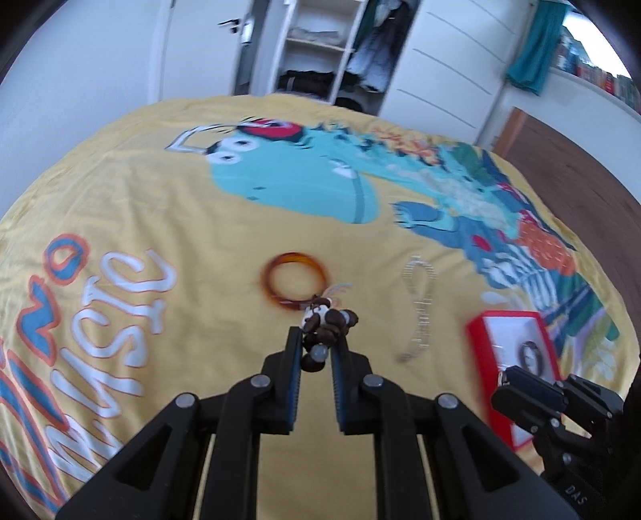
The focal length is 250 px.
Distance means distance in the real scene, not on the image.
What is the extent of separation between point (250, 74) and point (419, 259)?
1.81 metres

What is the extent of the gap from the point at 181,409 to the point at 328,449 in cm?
16.9

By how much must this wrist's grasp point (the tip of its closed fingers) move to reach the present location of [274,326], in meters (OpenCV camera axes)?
(-0.044, 0.023, 0.114)

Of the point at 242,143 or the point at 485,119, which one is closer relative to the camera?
the point at 242,143

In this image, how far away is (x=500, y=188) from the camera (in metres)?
0.71

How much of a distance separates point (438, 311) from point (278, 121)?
0.64 meters

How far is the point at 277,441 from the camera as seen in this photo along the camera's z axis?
6.68 inches

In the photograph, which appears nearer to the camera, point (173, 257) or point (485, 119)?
point (173, 257)

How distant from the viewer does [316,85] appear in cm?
118.5

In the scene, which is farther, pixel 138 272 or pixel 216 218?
pixel 216 218

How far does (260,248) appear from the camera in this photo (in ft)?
0.99

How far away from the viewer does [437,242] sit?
1.339ft

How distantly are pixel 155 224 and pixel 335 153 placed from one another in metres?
0.44

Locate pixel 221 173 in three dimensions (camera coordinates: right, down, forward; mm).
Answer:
(-171, -172, 390)

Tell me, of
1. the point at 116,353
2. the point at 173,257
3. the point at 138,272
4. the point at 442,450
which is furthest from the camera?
the point at 173,257

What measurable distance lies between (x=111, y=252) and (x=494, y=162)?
126.7cm

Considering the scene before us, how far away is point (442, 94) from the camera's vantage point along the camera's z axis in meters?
1.07

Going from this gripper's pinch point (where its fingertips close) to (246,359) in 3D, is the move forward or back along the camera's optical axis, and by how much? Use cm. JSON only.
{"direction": "forward", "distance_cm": 8.4}

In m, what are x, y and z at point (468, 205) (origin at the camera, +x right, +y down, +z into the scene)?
(0.418, -0.179, 0.574)

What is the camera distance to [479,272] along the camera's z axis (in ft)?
1.26

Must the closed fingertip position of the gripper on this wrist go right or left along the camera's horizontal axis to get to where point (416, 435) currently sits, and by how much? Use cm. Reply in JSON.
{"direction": "right", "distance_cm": 2.7}

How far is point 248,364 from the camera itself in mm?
211

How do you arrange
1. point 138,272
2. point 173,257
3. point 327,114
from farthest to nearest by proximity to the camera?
point 327,114 > point 173,257 > point 138,272

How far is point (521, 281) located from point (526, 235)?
0.28 metres

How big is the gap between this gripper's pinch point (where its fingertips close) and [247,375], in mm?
115

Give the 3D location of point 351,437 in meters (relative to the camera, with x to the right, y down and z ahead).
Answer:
(0.031, 0.153, 0.185)

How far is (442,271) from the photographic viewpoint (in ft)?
1.19
